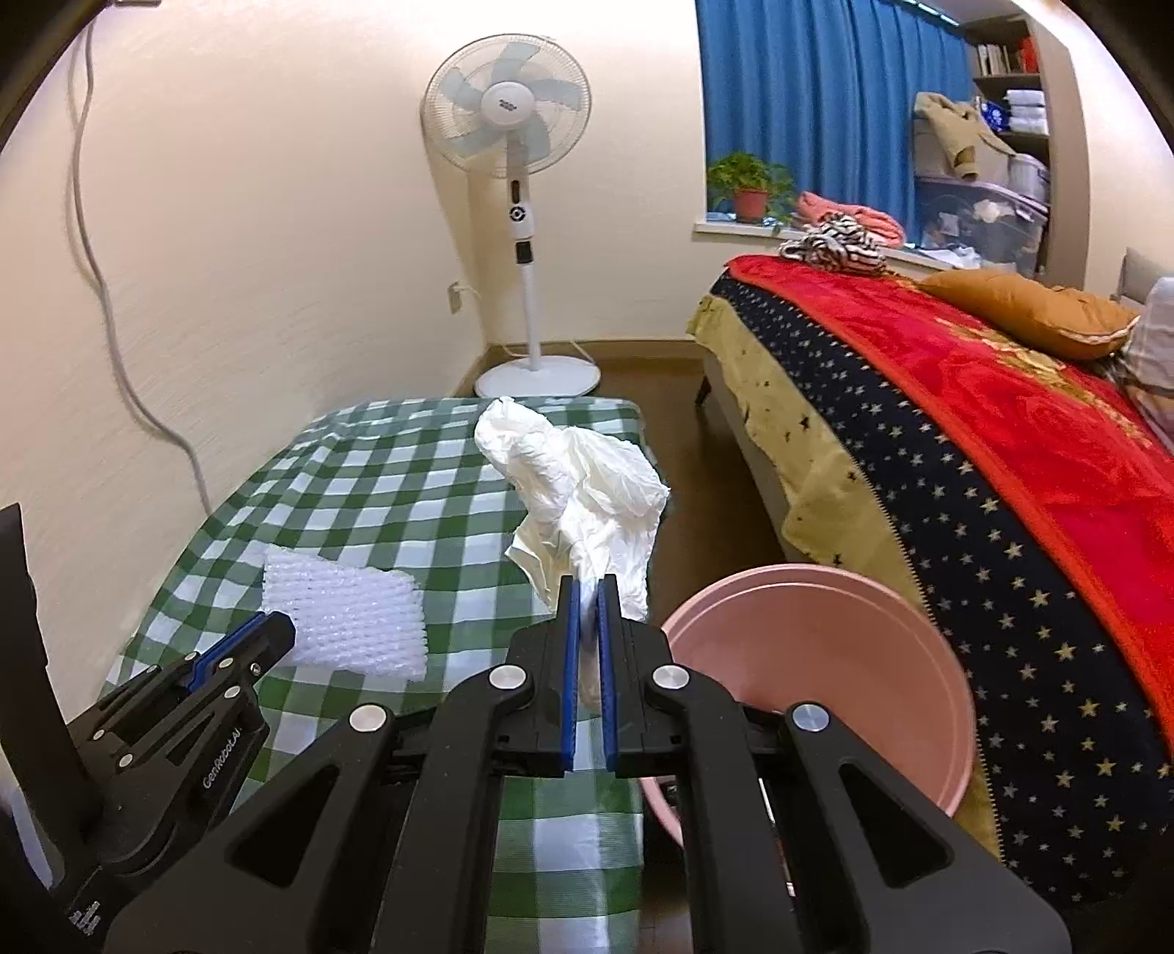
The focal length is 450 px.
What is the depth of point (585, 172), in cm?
119.3
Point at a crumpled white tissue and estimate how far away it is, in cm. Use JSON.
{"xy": [579, 478], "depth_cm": 13.4}
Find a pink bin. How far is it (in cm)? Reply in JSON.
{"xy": [829, 660], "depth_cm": 33.5}
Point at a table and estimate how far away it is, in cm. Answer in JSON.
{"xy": [366, 500], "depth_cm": 42.7}
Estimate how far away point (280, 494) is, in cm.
42.9
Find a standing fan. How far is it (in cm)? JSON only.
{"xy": [513, 219], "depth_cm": 111.3}
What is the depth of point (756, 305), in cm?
71.6
